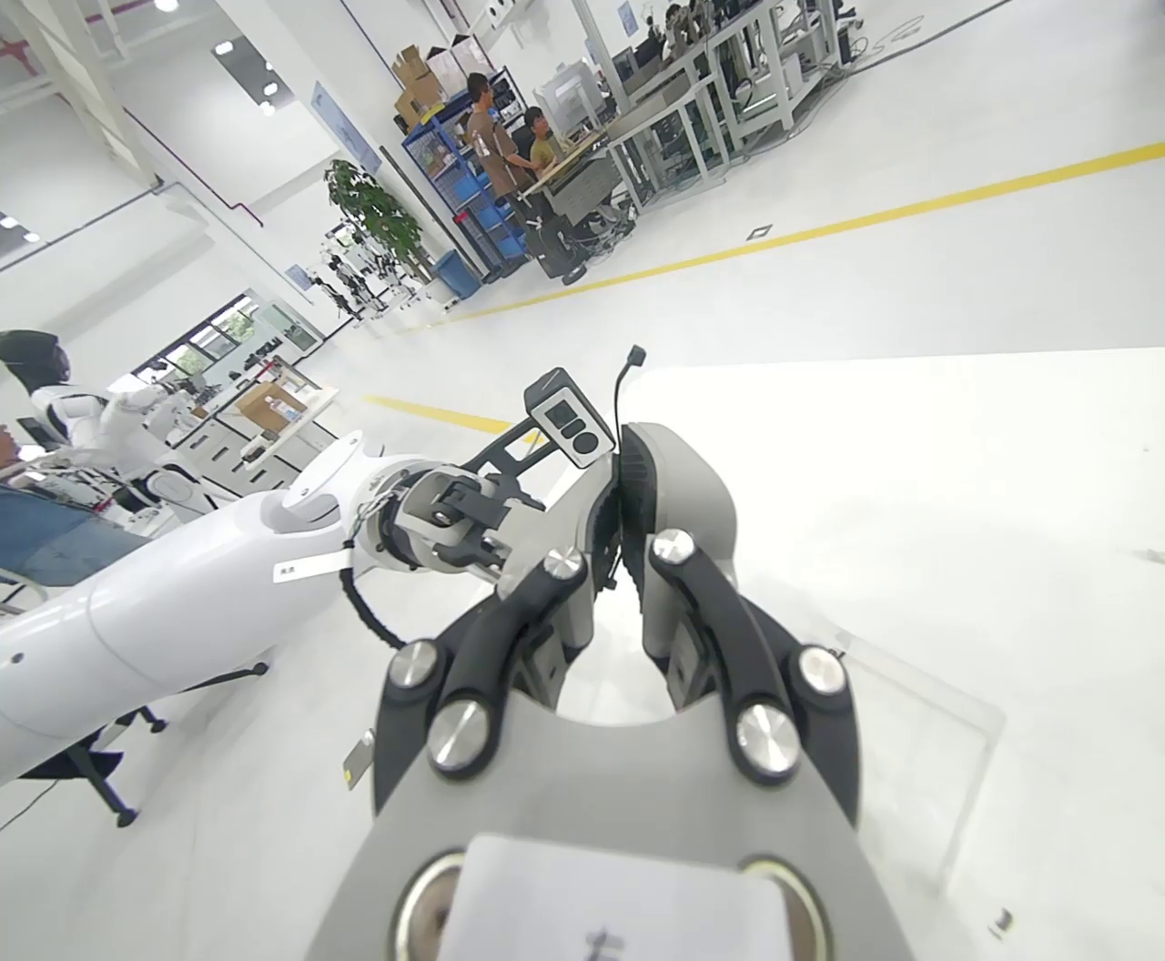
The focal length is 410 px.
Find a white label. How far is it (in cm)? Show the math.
Location: (528, 899)
Endpoints: (455, 897), (782, 897)
Size in pixels = 782 - 455 = 327 px
Actual size ~ 3.6 cm
Depth = focal length * actual size / size in pixels = 410 * 3.6 / 327 = 4.5 cm
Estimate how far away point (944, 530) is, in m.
0.298
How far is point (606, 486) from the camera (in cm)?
10.8
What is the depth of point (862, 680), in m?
0.261
